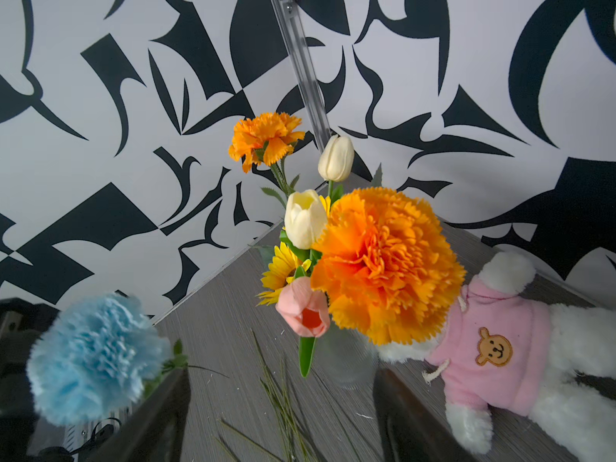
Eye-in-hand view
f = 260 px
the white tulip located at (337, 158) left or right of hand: right
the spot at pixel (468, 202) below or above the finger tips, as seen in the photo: above
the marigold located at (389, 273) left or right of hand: right
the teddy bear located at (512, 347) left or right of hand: right
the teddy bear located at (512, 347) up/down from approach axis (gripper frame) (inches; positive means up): -5.5
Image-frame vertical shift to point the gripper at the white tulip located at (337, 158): up
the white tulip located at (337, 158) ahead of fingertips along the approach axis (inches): 7.8
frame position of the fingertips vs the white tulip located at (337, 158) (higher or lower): lower
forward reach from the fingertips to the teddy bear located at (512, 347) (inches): 5.4
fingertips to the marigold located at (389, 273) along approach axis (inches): 1.4
